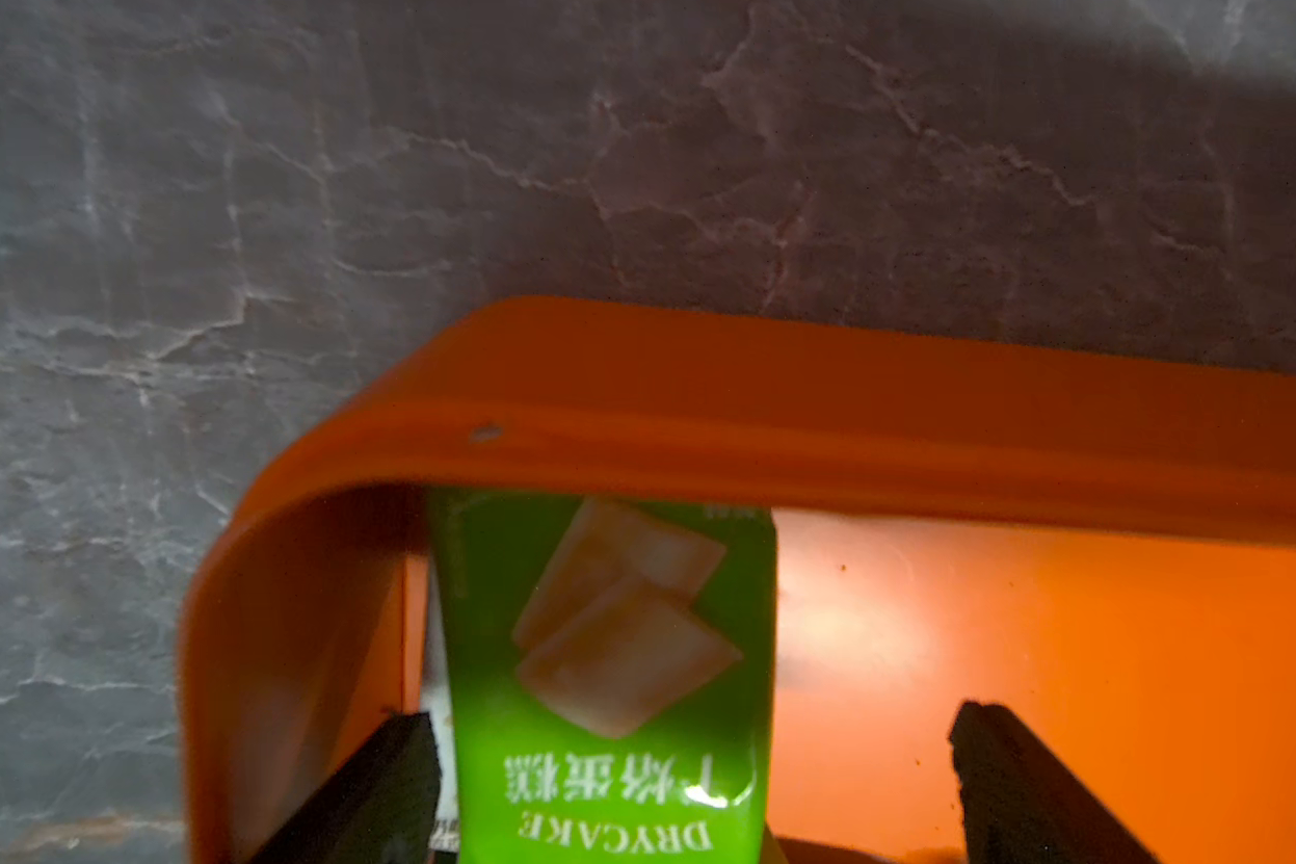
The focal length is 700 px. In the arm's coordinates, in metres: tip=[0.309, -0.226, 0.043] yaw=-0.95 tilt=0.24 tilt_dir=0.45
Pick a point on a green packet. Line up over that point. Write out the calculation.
Green packet: pixel (604, 601)
Where the gripper would land: (698, 739)
Gap right in the image ≈ -0.012 m
Gap up in the image ≈ 0.021 m
Image right, in the arm's axes = (cos(yaw), sin(yaw)) = (cos(-0.95), sin(-0.95)) = (0.582, -0.813)
Image up, in the arm's axes = (-sin(yaw), cos(yaw)) = (0.813, 0.582)
Move = gap right * image right + gap up * image up = -0.012 * (0.582, -0.813) + 0.021 * (0.813, 0.582) = (0.010, 0.022) m
New position = tip + move = (0.309, -0.226) + (0.010, 0.022) = (0.319, -0.204) m
Length of the move = sqrt(0.010^2 + 0.022^2) = 0.024 m
Lined up already (within 0.02 m)? 0.024 >= 0.02, so no
